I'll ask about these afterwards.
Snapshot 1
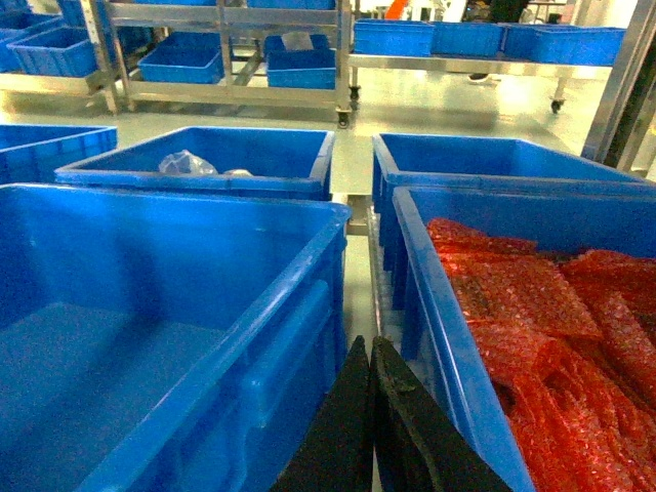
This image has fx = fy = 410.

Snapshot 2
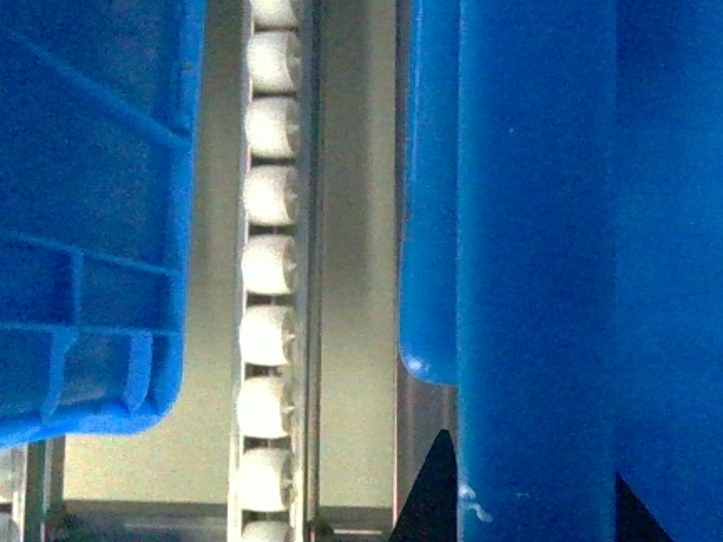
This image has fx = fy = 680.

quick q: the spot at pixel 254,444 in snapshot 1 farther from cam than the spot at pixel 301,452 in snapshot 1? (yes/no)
yes
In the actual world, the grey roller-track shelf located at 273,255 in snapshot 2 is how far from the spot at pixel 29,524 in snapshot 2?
about 7.1 inches
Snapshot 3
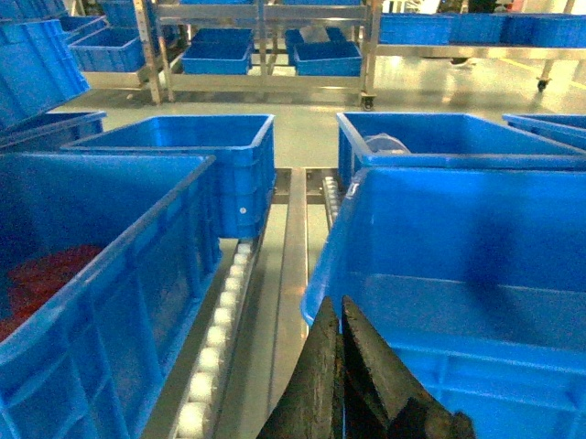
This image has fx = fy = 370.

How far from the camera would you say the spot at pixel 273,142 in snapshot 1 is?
about 37.1 inches
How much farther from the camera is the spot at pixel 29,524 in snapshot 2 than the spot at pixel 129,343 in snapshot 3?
2.1 inches
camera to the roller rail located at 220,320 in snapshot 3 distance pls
about 18.3 inches
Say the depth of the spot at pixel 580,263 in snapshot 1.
about 17.2 inches
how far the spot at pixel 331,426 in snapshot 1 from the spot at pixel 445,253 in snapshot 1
about 16.4 inches
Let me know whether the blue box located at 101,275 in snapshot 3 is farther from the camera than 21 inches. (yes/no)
no
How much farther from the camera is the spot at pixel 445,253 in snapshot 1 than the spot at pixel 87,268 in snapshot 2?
7.3 inches
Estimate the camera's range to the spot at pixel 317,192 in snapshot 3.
about 40.2 inches
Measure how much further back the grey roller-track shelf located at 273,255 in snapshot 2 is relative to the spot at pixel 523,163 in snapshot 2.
about 10.7 inches
